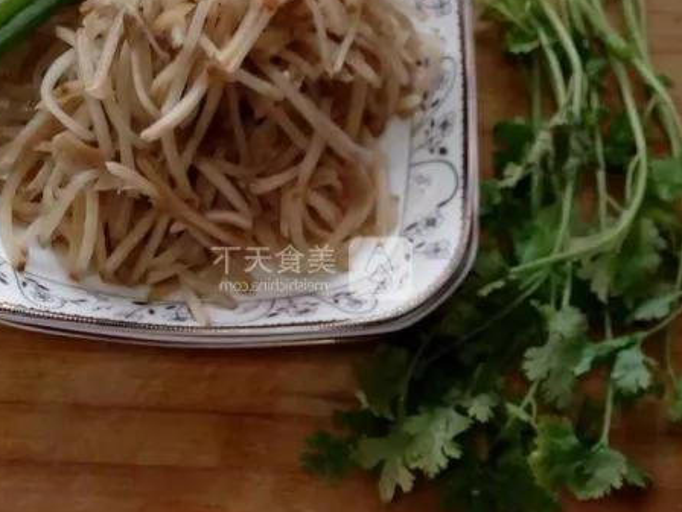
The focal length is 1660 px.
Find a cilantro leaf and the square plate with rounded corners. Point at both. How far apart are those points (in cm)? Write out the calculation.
Cilantro leaf: pixel (579, 464), depth ≈ 61.3 cm
Square plate with rounded corners: pixel (405, 145), depth ≈ 65.8 cm
Difference across the image ≈ 13.6 cm
Depth difference = 65.8 - 61.3 = 4.5 cm
Total distance = sqrt(difference across the image^2 + depth difference^2) = sqrt(13.6^2 + 4.5^2) = 14.3 cm
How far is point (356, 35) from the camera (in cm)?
63.1
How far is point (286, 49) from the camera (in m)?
0.627
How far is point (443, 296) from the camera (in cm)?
60.7
